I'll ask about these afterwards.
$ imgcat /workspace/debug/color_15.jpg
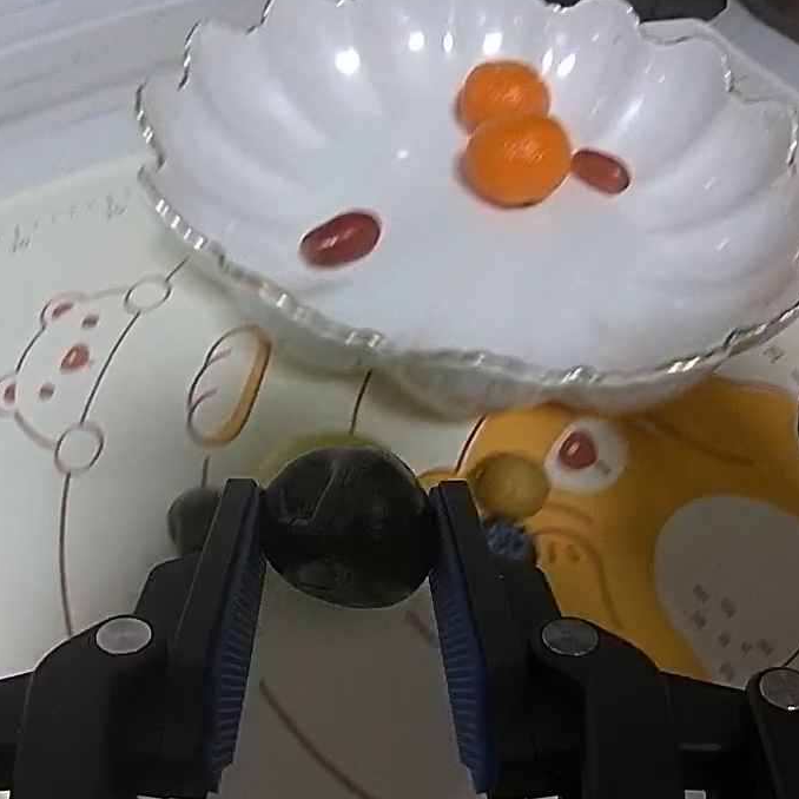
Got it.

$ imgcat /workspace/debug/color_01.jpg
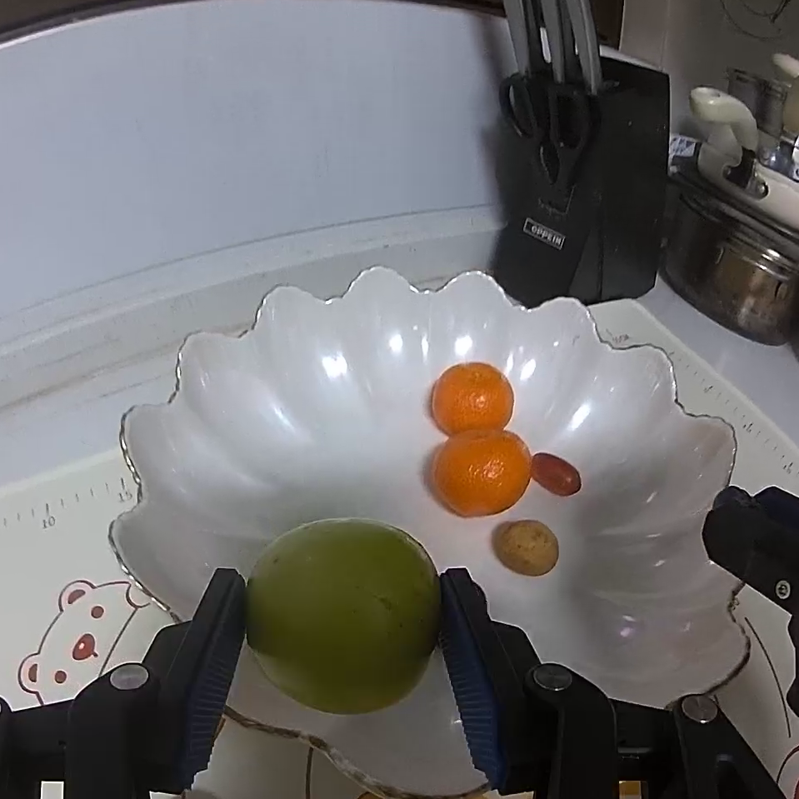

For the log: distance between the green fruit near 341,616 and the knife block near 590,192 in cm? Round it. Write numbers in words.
thirty-seven centimetres
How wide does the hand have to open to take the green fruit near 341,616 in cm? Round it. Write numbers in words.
four centimetres
